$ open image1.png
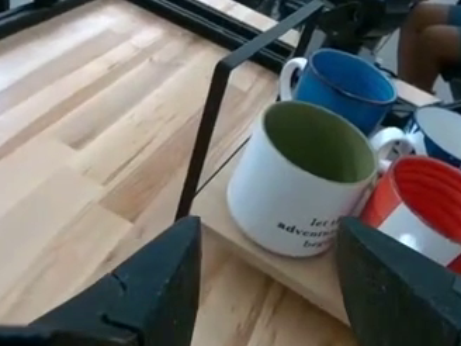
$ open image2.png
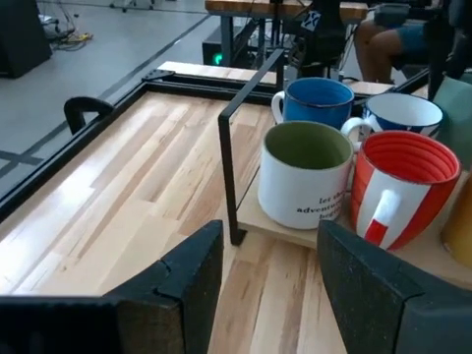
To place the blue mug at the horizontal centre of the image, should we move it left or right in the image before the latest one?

left

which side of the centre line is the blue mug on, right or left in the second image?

right

